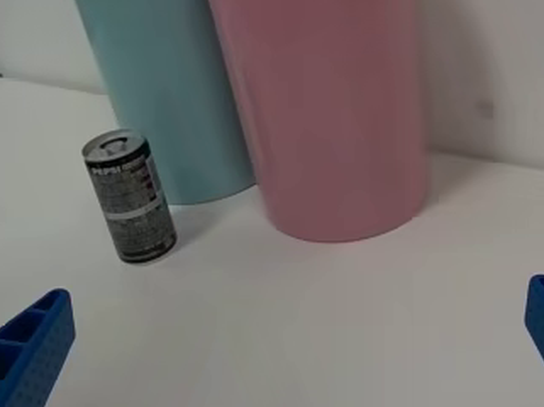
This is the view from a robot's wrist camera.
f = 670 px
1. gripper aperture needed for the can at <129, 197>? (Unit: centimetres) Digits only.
5.0
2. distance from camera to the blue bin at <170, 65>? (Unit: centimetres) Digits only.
56.8
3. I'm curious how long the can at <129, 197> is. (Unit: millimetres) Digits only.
111
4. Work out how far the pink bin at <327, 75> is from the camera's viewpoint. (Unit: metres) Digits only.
0.470
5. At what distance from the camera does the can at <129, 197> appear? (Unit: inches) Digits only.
20.7
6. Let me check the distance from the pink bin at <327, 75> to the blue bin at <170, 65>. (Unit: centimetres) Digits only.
16.3
